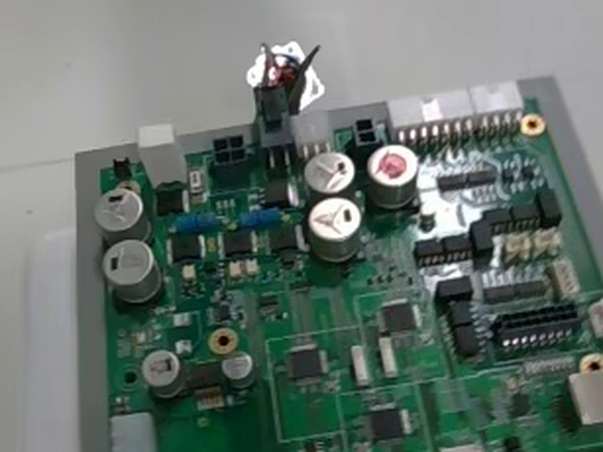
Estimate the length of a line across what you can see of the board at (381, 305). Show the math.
Physical size: about 17.2 cm
Endpoints: (107, 348), (600, 271)
Size in the image = sqrt((600 - 107)^2 + (348 - 271)^2) = 499 px
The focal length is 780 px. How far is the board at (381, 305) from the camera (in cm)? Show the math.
Depth = focal length * physical size / size in the image = 780 * 17.2 / 499 = 26.9 cm
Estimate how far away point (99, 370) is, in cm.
26.6
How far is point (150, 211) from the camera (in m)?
0.293
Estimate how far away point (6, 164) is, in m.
0.492
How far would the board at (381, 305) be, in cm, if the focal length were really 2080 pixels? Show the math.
Depth = focal length * physical size / size in the image = 2080 * 17.2 / 499 = 71.7 cm
